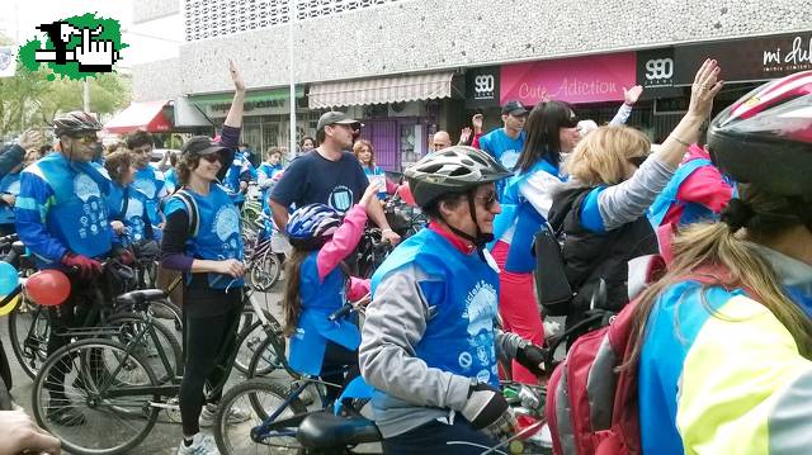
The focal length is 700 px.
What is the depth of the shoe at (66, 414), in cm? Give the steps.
Edge pixels: (46, 414), (84, 414)
Physical size parallel to the image plane ≈ 25.2 cm
Size in the image = 84 - 46 = 38 px
Depth = focal length * physical size / size in the image = 700 * 25.2 / 38 = 464.2 cm
